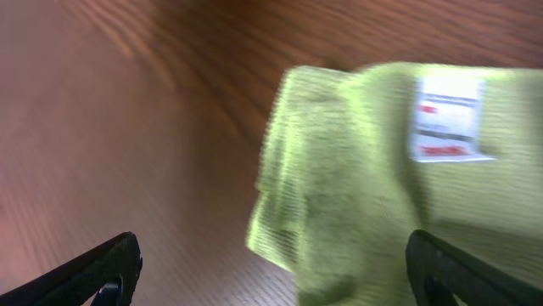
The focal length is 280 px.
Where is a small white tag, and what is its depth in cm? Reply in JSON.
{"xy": [450, 97], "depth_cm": 13.1}
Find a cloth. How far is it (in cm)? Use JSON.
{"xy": [348, 198], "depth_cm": 13.4}
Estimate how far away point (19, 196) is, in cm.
24.6
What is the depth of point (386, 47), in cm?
15.9
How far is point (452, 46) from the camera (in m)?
0.146
